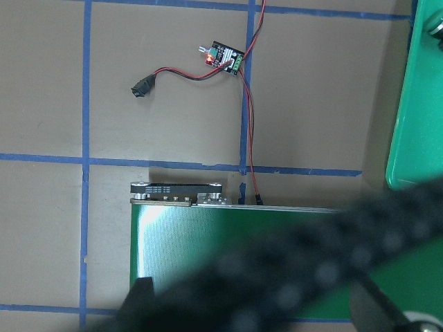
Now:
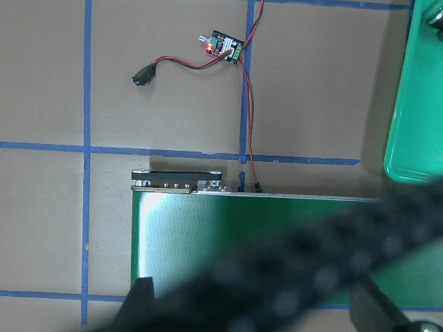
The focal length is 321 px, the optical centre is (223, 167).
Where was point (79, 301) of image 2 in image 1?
[77, 315]
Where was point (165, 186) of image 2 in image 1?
[165, 199]
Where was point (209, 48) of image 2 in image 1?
[209, 58]
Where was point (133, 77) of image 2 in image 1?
[133, 89]
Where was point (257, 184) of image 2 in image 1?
[257, 196]
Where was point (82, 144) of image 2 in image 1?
[80, 155]
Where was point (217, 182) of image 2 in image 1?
[216, 194]
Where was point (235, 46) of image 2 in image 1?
[235, 57]
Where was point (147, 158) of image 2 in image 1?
[147, 169]
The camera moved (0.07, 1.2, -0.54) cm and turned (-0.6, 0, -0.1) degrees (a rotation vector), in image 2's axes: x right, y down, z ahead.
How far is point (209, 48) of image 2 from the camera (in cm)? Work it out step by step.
Match in image 1: (209, 58)
Lens distortion: small
Without the rotation = (209, 58) rotated by (0.6, 0, 0.1) degrees = (209, 54)
Shift in y = 54 - 48 = 6 px, too small to triangulate
Depth ≈ 47.6 cm
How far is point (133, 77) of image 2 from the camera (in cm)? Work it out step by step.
Match in image 1: (133, 89)
Lens distortion: small
Without the rotation = (133, 89) rotated by (0.6, 0, 0.1) degrees = (133, 85)
Shift in y = 85 - 77 = 8 px, too small to triangulate
Depth ≈ 46.6 cm
